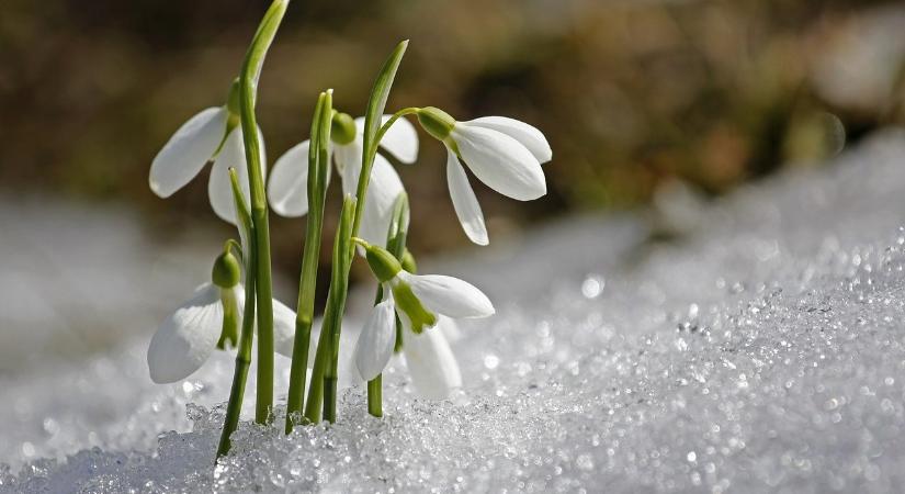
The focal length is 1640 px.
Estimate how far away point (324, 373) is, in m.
0.350
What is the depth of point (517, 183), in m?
0.334
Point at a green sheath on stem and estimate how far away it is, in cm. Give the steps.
Position in the image: (309, 256)
Endpoints: (290, 430), (329, 91)
Size in pixels = sqrt((329 - 290)^2 + (430 - 91)^2) = 341 px
Physical size: about 7.2 cm
Distance from the camera = focal length * physical size / size in pixels = 1640 * 7.2 / 341 = 34.6 cm
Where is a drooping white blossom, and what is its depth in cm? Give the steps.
Position in the image: (205, 333)
Endpoints: (148, 351), (286, 306)
Size in pixels = sqrt((286 - 148)^2 + (351 - 306)^2) = 145 px
Physical size: about 3.0 cm
Distance from the camera = focal length * physical size / size in pixels = 1640 * 3.0 / 145 = 33.9 cm
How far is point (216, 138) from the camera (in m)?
0.349
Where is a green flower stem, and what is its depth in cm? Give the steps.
Position in the image: (341, 281)
Endpoints: (315, 419), (404, 41)
Size in pixels = sqrt((404 - 315)^2 + (419 - 41)^2) = 388 px
Physical size: about 8.2 cm
Distance from the camera = focal length * physical size / size in pixels = 1640 * 8.2 / 388 = 34.7 cm
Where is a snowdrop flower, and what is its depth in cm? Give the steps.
Position in the image: (416, 323)
Endpoints: (391, 254), (428, 397)
Size in pixels = sqrt((428 - 391)^2 + (397 - 254)^2) = 148 px
Physical size: about 3.0 cm
Distance from the camera = focal length * physical size / size in pixels = 1640 * 3.0 / 148 = 33.2 cm
